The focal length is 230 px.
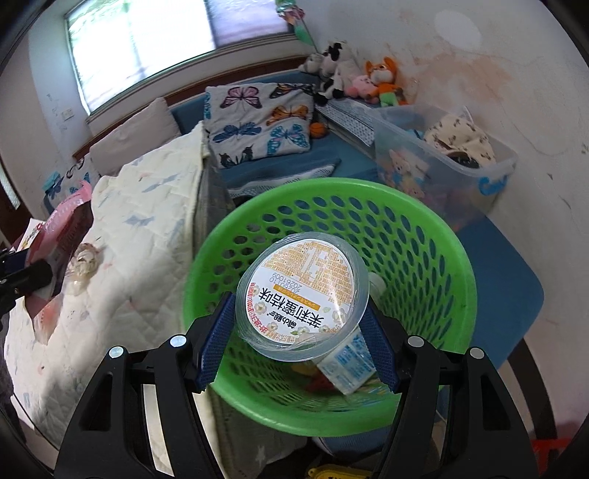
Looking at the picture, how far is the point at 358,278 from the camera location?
4.22 inches

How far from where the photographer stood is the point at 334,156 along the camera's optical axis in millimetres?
928

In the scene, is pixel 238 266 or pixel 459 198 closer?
pixel 238 266

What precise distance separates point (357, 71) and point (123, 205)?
112.7 cm

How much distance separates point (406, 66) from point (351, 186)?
32.96 inches

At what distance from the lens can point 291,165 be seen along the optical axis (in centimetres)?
92.8

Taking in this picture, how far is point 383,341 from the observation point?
0.257ft

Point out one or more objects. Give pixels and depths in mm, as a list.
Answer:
- green basket (423,235): 221 mm
- round cup (302,291): 111 mm

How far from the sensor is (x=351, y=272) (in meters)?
0.110

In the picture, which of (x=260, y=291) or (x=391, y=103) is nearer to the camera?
(x=260, y=291)

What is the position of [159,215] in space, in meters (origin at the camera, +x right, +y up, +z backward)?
(-0.208, 0.034, -0.300)

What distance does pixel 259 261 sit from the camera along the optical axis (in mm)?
123

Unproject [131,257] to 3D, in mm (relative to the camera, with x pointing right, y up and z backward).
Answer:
(-223, -26, -248)

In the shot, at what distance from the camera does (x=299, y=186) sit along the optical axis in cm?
27.8

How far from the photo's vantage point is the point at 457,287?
161mm

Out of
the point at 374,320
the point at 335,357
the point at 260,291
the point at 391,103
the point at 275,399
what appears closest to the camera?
the point at 374,320

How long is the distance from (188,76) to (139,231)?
5.884 ft

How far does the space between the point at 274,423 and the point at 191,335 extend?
0.088 m
